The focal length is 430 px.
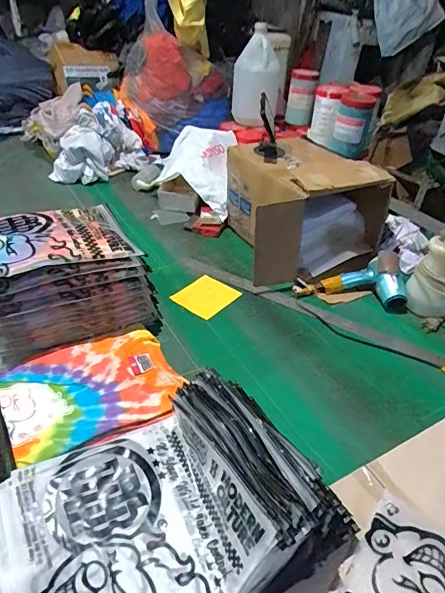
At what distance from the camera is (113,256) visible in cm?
78.0

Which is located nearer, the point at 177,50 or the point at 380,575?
the point at 380,575

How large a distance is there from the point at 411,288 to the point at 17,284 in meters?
0.818

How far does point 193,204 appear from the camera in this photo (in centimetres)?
135.2

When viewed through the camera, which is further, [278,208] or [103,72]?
[103,72]

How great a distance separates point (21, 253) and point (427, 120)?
2534 millimetres

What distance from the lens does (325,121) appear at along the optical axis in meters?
1.349

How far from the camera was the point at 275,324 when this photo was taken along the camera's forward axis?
92.8cm

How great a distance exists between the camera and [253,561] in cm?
47.9

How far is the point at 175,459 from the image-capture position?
630 millimetres

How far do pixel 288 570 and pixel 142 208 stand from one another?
3.738 ft

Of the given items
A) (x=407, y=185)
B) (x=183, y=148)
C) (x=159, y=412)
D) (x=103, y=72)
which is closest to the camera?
(x=159, y=412)

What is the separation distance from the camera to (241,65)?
1567 mm

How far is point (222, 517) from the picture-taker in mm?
530

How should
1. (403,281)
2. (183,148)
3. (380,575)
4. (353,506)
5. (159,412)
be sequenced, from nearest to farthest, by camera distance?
(380,575) < (353,506) < (159,412) < (403,281) < (183,148)

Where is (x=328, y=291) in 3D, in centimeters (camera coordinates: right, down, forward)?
(25.4, -1.3, 102.9)

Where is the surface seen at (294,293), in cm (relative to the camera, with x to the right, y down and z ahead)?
(17.1, -0.8, 102.6)

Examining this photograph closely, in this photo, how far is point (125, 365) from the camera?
2.538 ft

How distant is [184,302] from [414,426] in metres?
0.521

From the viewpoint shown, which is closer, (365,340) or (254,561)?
(254,561)

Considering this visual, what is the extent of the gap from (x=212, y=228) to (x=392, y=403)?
2.340 ft

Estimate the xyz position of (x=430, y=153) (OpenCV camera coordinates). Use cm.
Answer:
(100.5, -69.3, 207.7)

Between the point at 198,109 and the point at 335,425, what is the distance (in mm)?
1416
